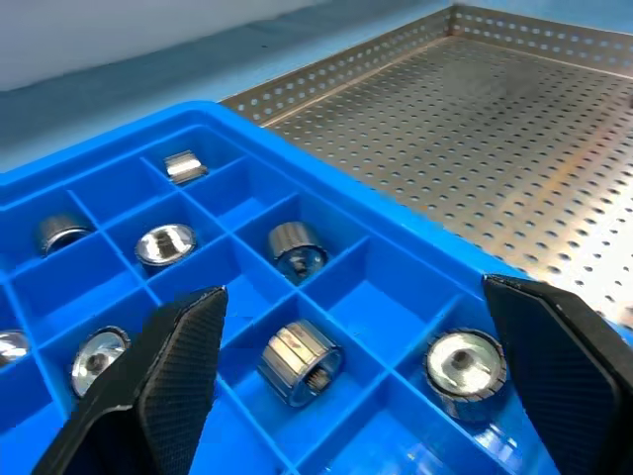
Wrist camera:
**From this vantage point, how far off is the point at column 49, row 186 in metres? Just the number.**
0.234

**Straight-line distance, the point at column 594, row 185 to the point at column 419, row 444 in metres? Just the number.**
0.279

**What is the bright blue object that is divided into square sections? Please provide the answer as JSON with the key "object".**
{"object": "compartment tray"}

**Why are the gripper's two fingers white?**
The gripper's two fingers are black, not white.

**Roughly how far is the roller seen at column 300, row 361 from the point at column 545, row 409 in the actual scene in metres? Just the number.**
0.107

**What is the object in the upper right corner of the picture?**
It is a metal tray with a perforated surface.

